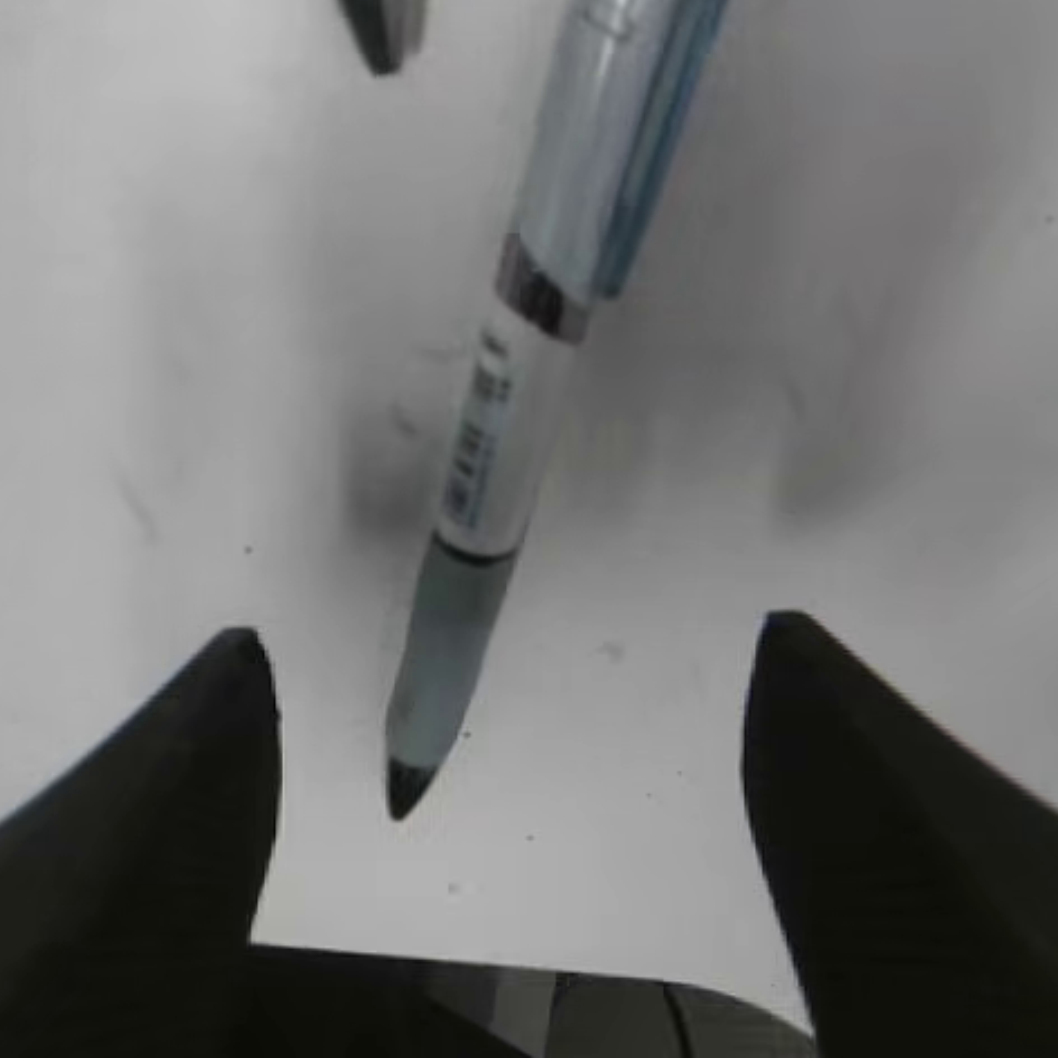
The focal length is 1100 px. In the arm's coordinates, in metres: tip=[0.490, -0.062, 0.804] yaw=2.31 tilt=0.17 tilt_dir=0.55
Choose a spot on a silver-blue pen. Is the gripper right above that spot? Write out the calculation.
Silver-blue pen: pixel (521, 411)
Where the gripper would land: (517, 570)
Error right in the image ~ 0.000 m
Error up in the image ~ 0.024 m
Image right, in the arm's axes = (cos(yaw), sin(yaw)) = (cos(2.31), sin(2.31)) = (-0.674, 0.739)
Image up, in the arm's axes = (-sin(yaw), cos(yaw)) = (-0.739, -0.674)
Move = error right * image right + error up * image up = 0.000 * (-0.674, 0.739) + 0.024 * (-0.739, -0.674) = (-0.018, -0.016) m
Target = tip + move = (0.490, -0.062) + (-0.018, -0.016) = (0.472, -0.078) m
Distance to move = sqrt((-0.018)**2 + (-0.016)**2) = 0.024 m
Lined up (within 0.02 m)? 0.024 >= 0.02, so no
